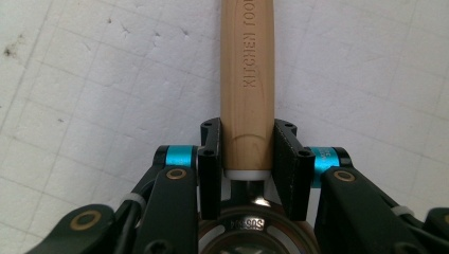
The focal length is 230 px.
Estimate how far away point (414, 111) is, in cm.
11.2
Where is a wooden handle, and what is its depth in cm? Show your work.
Location: (247, 74)
Endpoints: (221, 90), (273, 90)
Size in pixels = 273 - 221 = 52 px
True size: about 2.0 cm
Distance = focal length * true size / size in pixels = 230 * 2.0 / 52 = 8.8 cm
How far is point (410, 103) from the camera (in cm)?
11.2
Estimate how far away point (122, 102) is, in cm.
11.2
